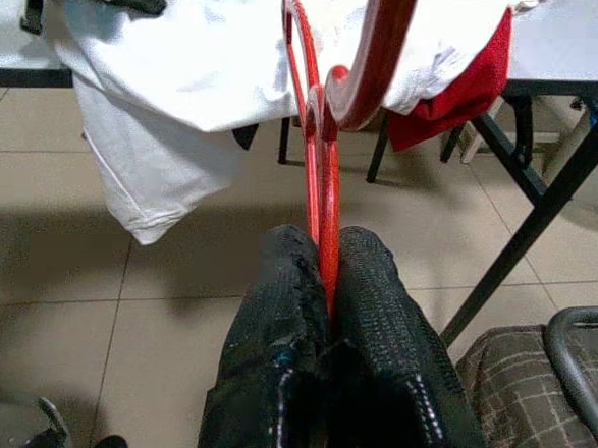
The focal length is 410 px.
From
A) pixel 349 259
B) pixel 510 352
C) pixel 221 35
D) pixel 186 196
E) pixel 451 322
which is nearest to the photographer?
pixel 349 259

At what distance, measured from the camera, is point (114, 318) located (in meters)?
0.982

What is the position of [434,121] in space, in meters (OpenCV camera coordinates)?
(0.118, -0.090, 0.363)

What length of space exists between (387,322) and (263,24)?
0.292 m

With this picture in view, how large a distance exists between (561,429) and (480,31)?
42.5 centimetres

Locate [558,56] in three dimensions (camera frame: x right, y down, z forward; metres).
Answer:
(0.267, -0.173, 0.428)

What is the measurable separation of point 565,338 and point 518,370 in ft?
0.260

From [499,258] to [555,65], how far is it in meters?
0.414

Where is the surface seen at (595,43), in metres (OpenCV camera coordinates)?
(0.330, -0.202, 0.465)

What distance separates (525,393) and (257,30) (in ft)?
1.605

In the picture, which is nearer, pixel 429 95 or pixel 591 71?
pixel 429 95

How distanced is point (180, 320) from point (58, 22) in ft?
2.645

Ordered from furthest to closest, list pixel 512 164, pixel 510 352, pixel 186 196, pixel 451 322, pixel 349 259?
pixel 451 322, pixel 512 164, pixel 510 352, pixel 186 196, pixel 349 259

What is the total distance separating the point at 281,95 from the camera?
29.2cm

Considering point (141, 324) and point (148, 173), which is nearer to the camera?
point (148, 173)

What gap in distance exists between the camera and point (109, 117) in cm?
31.9

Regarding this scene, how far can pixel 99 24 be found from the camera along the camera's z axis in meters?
0.287

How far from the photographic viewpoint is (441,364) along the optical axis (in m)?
0.060

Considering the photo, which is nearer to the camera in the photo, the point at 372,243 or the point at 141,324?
the point at 372,243

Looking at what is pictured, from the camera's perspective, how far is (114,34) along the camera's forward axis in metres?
0.290

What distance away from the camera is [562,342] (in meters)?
0.524

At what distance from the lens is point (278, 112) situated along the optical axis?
0.976ft

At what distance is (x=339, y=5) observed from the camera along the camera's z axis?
1.033 feet
